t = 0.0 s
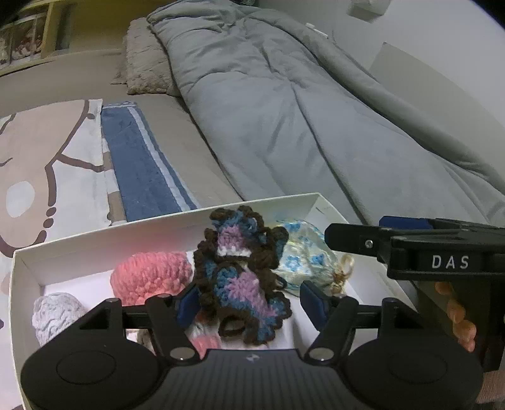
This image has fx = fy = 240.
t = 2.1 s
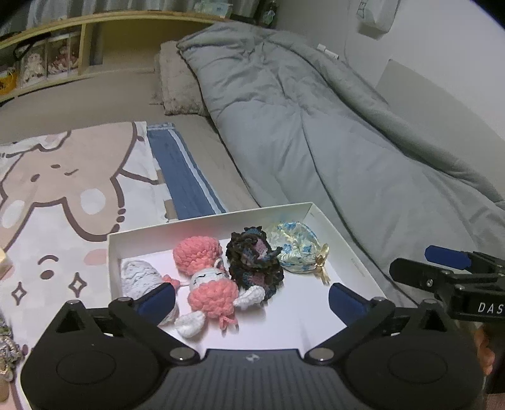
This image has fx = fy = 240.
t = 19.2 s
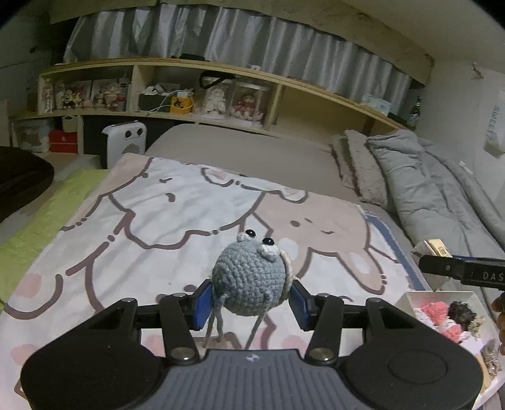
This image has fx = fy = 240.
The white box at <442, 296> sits 38.2 centimetres from the camera.
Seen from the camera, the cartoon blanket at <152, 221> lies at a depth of 40.4 centimetres.
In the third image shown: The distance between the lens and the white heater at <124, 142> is 88.9 centimetres.
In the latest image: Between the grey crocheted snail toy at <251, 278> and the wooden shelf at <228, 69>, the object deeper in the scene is the wooden shelf.
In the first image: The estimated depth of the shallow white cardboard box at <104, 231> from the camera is 14.5 centimetres.
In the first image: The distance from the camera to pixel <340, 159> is 27.5 centimetres.
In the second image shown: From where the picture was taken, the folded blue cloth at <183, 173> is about 42.0 centimetres away.
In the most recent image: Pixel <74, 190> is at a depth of 60.1 centimetres.
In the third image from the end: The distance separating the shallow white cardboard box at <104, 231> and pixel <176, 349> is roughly 12.3 centimetres.
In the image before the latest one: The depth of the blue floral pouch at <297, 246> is 32.9 centimetres.
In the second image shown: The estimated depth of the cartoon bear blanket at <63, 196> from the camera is 30.5 centimetres.
